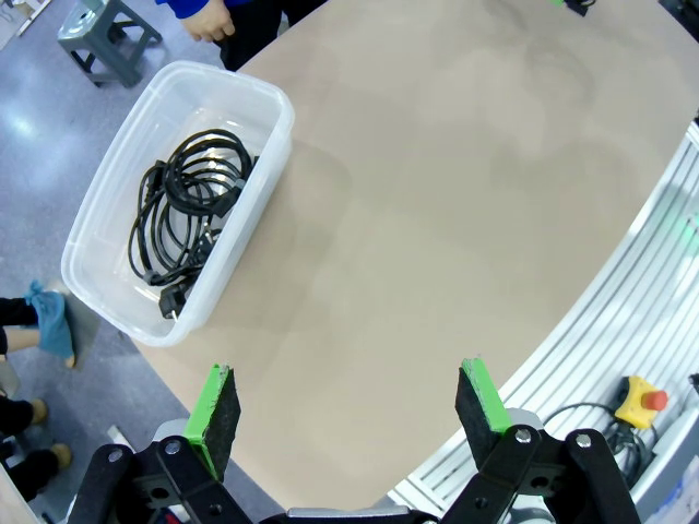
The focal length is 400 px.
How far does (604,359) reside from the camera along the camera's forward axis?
0.608m

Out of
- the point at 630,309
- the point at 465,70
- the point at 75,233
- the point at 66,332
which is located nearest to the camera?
the point at 75,233

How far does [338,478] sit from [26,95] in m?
2.678

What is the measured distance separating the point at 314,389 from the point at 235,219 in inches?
9.33

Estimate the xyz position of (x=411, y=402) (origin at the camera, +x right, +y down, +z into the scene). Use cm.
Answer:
(8.1, 17.1, 48.6)

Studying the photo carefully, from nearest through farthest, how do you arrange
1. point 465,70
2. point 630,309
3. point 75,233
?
point 75,233
point 465,70
point 630,309

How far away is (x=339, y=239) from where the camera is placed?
51.4 cm

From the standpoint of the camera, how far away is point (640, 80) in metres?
0.508

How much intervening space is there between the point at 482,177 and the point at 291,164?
0.263m

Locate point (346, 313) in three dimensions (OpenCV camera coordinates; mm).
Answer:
(-2, 57, 503)

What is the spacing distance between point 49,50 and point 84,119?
85.1cm

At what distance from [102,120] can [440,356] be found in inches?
75.30

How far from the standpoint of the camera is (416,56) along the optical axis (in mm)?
536

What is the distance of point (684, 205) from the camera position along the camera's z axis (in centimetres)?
61.9

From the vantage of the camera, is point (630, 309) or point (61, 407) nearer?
point (630, 309)

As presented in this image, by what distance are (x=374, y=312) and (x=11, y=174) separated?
2328 mm

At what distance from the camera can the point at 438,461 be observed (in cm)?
61.2

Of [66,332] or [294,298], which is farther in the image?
[66,332]

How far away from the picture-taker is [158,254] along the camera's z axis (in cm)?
49.8

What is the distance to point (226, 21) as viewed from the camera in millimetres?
628

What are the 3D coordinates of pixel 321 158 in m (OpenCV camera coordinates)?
(-0.037, -0.151, 0.528)

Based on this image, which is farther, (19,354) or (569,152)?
(19,354)

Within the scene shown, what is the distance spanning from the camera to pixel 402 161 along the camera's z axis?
20.45 inches
